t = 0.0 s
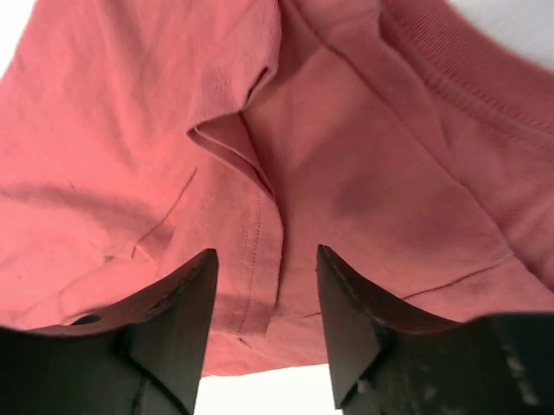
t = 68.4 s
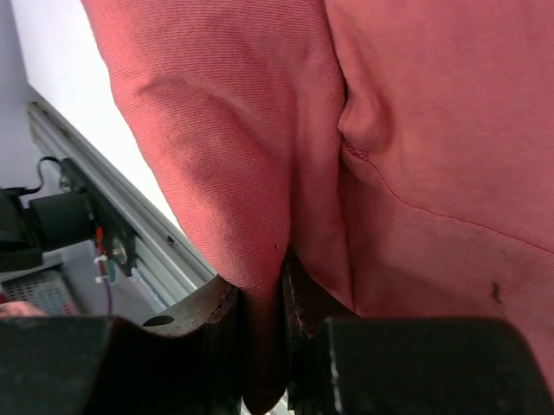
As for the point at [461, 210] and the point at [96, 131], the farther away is the point at [96, 131].
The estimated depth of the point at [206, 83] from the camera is 98 mm.
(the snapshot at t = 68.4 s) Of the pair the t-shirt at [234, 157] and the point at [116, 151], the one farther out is the point at [116, 151].
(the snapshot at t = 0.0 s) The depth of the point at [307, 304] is 204 mm.
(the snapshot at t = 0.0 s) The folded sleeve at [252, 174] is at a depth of 160 mm.
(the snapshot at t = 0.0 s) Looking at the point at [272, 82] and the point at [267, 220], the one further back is the point at [267, 220].
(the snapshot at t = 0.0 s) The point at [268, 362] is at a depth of 248 mm.
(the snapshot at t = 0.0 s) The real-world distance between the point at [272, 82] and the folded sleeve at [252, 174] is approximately 42 mm.
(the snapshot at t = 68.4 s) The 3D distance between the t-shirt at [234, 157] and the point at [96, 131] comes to 312 mm.
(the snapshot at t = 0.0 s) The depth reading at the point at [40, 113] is 207 mm.
